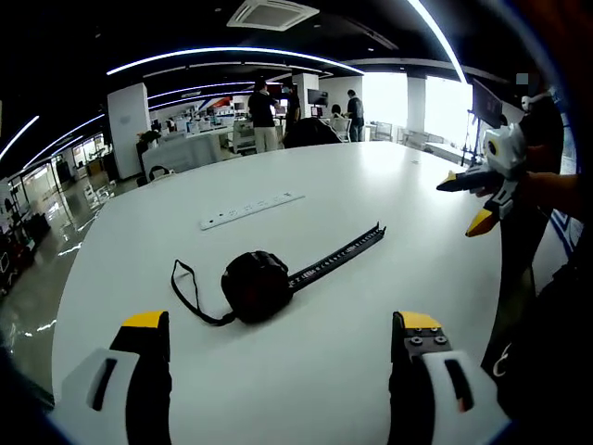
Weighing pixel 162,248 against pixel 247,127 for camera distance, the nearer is pixel 162,248.
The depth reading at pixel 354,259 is 0.336 meters.
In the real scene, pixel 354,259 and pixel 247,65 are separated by 6.293 meters, point to point.
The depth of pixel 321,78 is 5.865 meters.
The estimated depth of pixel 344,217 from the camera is 0.456 meters.
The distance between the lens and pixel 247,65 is 4.242 meters.
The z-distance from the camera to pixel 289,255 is 0.351 meters.
